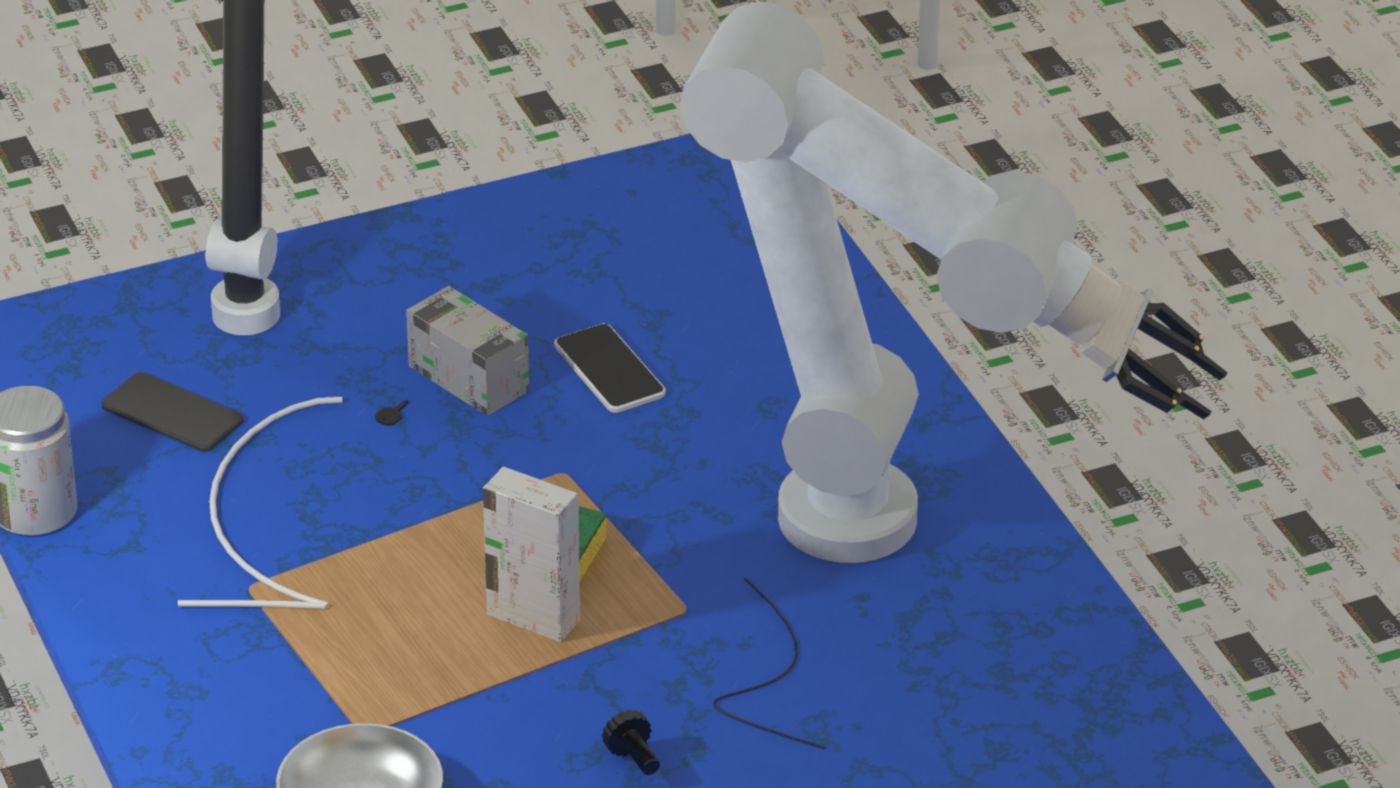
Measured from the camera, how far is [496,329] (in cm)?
491.9

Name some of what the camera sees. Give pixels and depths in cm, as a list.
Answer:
- box (468,350): 489.5 cm
- jar (35,462): 470.3 cm

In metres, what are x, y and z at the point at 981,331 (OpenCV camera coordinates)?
(0.368, -0.082, 6.054)

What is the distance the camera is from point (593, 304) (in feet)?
16.679

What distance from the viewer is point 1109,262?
617.5 centimetres

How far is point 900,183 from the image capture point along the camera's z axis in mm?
4454

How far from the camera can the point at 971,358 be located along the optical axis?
19.713 ft

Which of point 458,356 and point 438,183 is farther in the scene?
point 438,183

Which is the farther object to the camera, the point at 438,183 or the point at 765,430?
the point at 438,183

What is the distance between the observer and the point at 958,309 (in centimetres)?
448.0

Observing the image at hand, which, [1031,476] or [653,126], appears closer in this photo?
[1031,476]

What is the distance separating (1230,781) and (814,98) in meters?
0.773

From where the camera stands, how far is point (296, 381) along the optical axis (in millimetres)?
4973

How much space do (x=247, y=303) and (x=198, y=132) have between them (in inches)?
55.99

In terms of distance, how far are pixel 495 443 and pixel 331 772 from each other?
0.540 m

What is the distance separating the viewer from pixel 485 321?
4.931m

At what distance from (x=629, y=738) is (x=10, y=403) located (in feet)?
2.467

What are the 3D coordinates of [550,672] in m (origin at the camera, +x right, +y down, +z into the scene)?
(-0.149, 0.277, 4.603)
